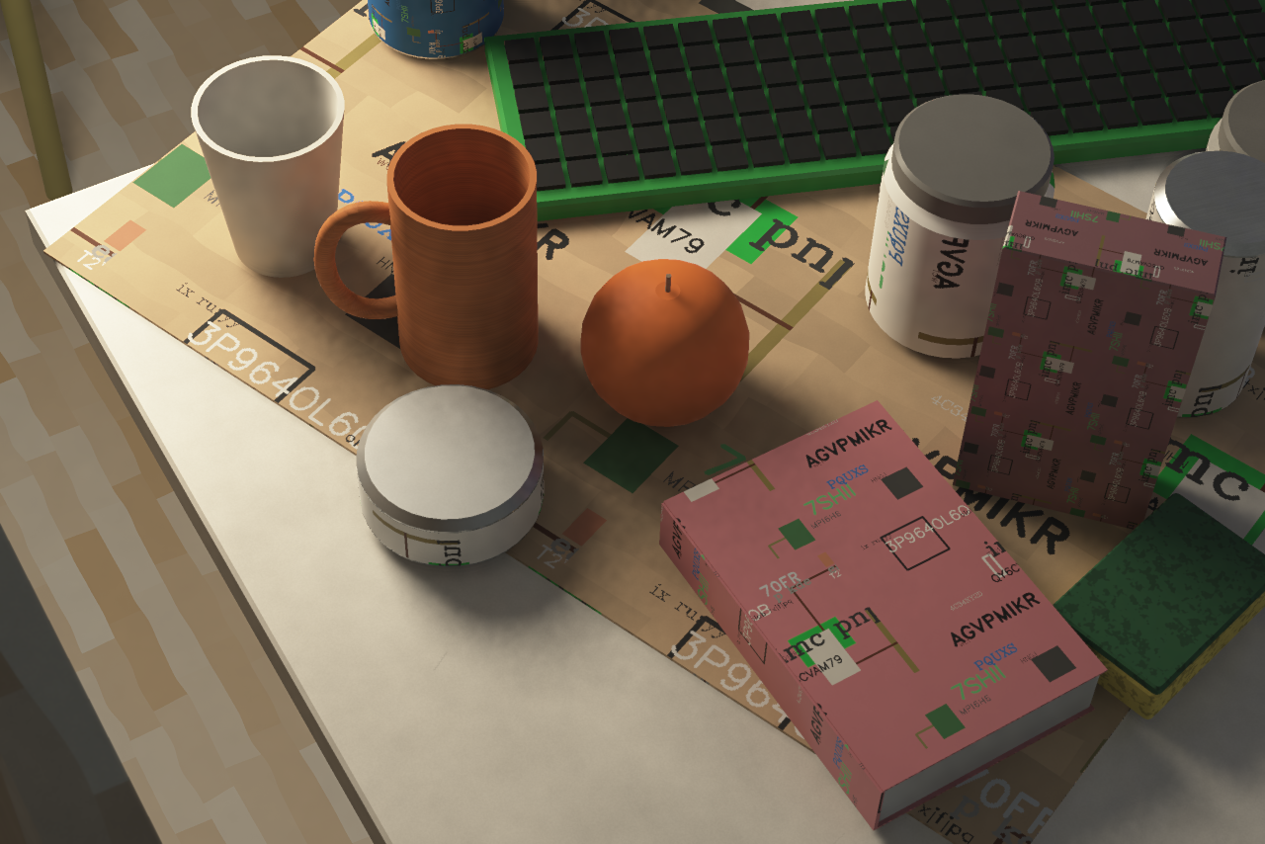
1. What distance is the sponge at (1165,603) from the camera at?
105.0 cm
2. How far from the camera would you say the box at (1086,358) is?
102.9 cm
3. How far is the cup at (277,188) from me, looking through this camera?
113.3 cm
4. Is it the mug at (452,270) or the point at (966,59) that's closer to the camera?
the mug at (452,270)
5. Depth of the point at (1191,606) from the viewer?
104.9 cm
